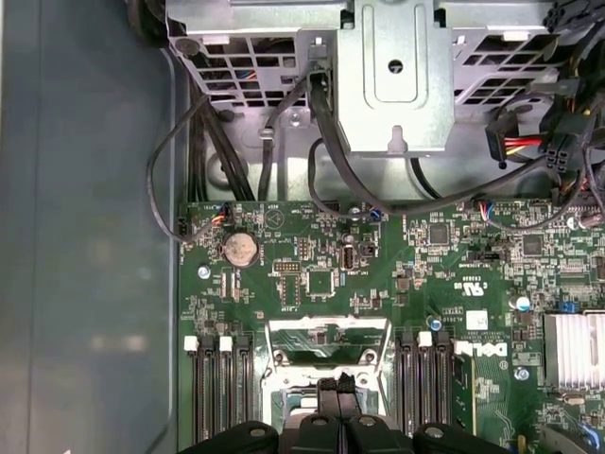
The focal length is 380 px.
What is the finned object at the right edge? It is a silver metal heatsink.
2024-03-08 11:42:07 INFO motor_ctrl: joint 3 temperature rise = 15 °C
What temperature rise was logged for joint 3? The logged temperature rise for joint 3 was 15 °C.
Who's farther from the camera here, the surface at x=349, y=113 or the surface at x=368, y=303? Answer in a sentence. Of the surface at x=349, y=113 and the surface at x=368, y=303, the more distant from the viewpoint is the surface at x=368, y=303.
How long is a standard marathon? About 42.2 kilometres.
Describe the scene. The inside of a computer is seen from above, with a green circuit board below a silver metal frame. Dark cables run across the top of the board, and a black gripper reaches in from the bottom edge. A plain grey surface fills the left side.
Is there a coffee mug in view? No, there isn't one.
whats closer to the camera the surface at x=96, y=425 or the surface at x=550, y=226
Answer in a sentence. When the surface at x=96, y=425 and the surface at x=550, y=226 are compared by distance to the camera, the closer is the surface at x=96, y=425.
